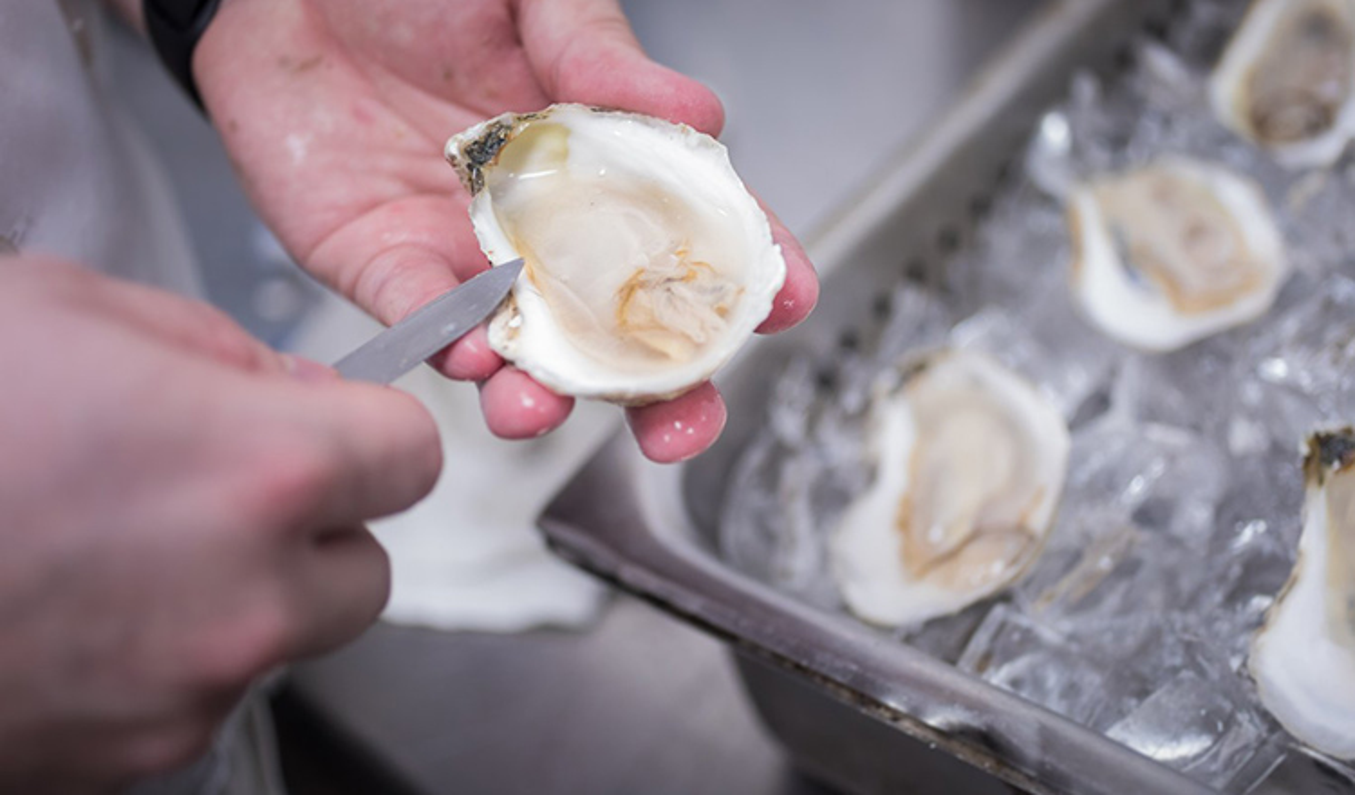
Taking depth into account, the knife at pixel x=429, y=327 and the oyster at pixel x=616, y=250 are 6 cm apart.
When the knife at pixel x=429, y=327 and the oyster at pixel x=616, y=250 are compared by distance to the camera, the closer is the knife.
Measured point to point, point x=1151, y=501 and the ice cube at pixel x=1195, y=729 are 7 cm apart.
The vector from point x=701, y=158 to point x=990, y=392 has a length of 12 cm.
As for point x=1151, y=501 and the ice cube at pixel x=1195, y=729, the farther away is point x=1151, y=501.
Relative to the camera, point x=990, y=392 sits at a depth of 38 cm.
